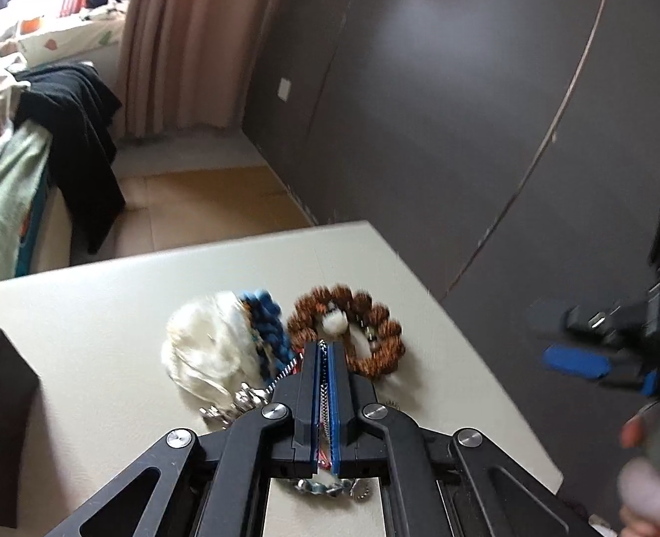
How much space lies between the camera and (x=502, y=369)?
1.879ft

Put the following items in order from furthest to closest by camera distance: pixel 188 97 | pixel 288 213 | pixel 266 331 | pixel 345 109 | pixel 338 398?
1. pixel 188 97
2. pixel 288 213
3. pixel 345 109
4. pixel 266 331
5. pixel 338 398

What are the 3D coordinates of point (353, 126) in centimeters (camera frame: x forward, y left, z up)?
(83.7, -7.1, 41.9)

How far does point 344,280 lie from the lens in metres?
0.28

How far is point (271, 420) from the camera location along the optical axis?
74 millimetres

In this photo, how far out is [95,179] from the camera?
641mm

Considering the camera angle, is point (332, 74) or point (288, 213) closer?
point (332, 74)

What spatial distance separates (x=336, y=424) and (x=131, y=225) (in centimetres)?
100.4

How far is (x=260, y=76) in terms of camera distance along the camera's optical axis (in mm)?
1261

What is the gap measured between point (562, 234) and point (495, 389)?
1.235 ft

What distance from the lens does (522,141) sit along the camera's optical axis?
18.12 inches

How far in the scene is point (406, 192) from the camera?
73.0cm

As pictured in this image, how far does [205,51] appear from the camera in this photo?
41.73 inches

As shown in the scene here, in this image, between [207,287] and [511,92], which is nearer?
[207,287]

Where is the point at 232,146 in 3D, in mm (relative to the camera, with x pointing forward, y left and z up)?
(1373, 476, 600)

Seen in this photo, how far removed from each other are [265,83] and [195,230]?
0.83 m

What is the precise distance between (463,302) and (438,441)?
63.7 centimetres

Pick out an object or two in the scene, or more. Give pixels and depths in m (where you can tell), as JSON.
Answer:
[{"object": "white table", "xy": [96, 323], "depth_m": 0.173}, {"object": "white gauzy pouch", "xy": [204, 349], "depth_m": 0.185}, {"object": "dark grey wall", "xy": [444, 100], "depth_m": 0.578}, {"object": "brown seed-bead bracelet", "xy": [348, 333]}, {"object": "thin silver chain", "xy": [326, 417]}, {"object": "blue bead bracelet", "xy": [269, 323]}]
